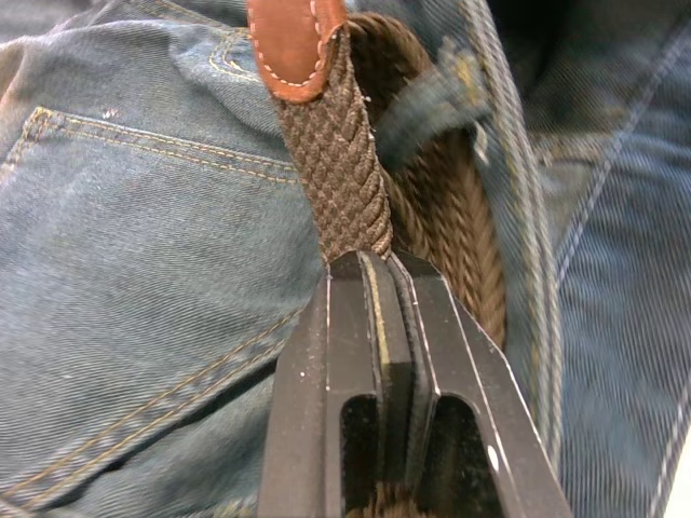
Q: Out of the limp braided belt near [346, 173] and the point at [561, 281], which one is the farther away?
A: The point at [561, 281].
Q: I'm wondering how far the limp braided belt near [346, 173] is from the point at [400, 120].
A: 2.1 centimetres.
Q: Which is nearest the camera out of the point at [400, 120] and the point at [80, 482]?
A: The point at [400, 120].
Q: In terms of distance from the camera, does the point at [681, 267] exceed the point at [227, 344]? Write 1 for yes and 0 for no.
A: 0
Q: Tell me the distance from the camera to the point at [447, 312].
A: 6.8 centimetres.
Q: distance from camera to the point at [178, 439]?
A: 12.8 centimetres.
